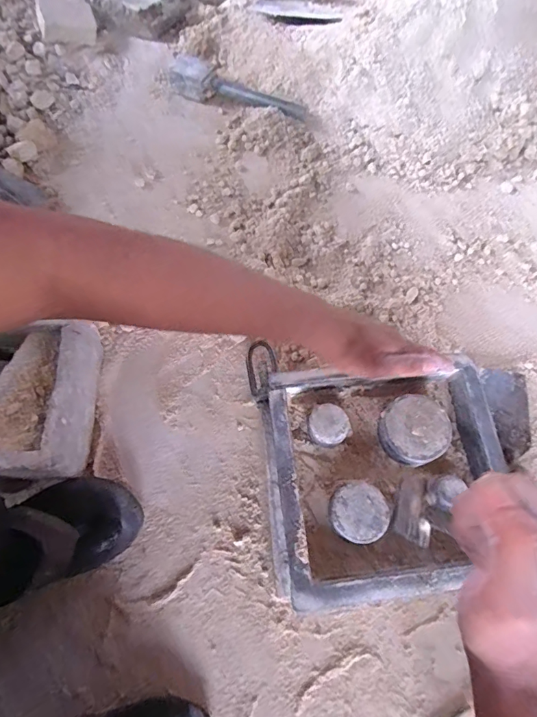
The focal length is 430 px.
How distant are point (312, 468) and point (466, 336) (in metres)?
0.33

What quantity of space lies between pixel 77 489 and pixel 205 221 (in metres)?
0.44

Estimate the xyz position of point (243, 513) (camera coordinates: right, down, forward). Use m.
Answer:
(-0.032, 0.199, 0.557)

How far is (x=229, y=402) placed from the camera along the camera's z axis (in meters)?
0.61

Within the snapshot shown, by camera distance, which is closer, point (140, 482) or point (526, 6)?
point (140, 482)

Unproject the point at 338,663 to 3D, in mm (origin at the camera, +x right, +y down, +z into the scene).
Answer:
(81, 354, 504)

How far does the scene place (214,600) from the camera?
0.52m

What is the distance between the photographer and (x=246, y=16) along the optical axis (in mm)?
794

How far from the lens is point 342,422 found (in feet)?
1.56

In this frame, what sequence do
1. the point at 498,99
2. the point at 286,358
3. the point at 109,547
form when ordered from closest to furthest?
1. the point at 109,547
2. the point at 286,358
3. the point at 498,99

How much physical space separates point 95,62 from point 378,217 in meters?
0.60

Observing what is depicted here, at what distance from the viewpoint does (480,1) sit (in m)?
0.65

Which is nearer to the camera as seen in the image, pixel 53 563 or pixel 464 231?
pixel 53 563

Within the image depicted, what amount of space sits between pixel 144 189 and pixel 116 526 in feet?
1.72

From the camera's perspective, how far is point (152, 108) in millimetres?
784

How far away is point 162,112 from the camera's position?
0.78 meters

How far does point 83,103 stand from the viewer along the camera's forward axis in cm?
78.9

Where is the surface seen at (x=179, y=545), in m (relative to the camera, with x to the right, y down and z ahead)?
(-0.111, 0.233, 0.543)

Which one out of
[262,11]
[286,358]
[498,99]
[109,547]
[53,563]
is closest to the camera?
[53,563]

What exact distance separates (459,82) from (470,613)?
772mm

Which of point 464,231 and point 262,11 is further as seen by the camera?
point 262,11

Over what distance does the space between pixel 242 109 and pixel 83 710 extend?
0.89 meters

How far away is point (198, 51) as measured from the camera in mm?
817
